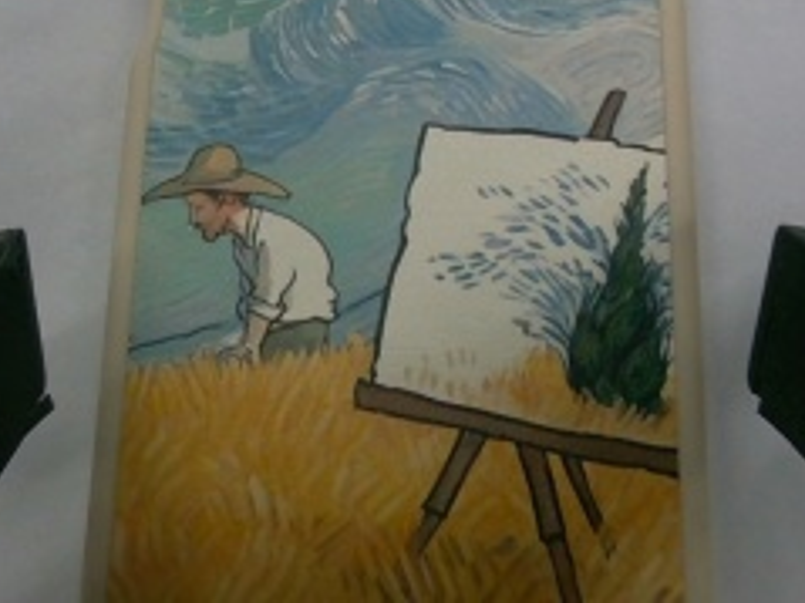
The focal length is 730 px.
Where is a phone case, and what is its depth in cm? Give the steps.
Position in the image: (402, 419)
Opposite edges: (119, 198), (692, 198)
Span in pixels = 692 − 119 = 573 px
Actual span ≈ 8.6 cm
Depth = focal length × actual span / span in pixels = 730 × 8.6 / 573 = 11.0 cm
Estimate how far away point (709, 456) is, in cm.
10.2
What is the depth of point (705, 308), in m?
0.107
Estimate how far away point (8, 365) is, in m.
0.078
